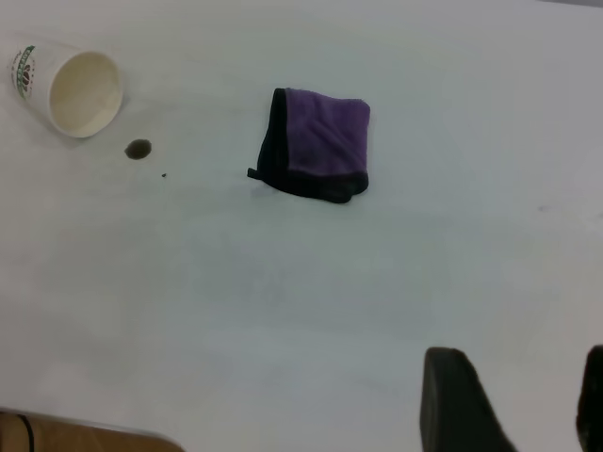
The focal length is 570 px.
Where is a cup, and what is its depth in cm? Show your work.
Location: (70, 84)
Opposite edges: (52, 125), (70, 46)
Span in the image = sqrt((70 - 52)^2 + (125 - 46)^2) = 81 px
Real span: about 7.8 cm
Depth = focal length * real span / span in the image = 570 * 7.8 / 81 = 54.9 cm
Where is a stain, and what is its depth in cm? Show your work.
Location: (138, 148)
Opposite edges: (125, 149), (151, 149)
Span in the image = 151 - 125 = 26 px
Real span: about 2.6 cm
Depth = focal length * real span / span in the image = 570 * 2.6 / 26 = 57.0 cm
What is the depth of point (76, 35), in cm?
68.3
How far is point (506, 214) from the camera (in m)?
0.56
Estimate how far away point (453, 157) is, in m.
0.59
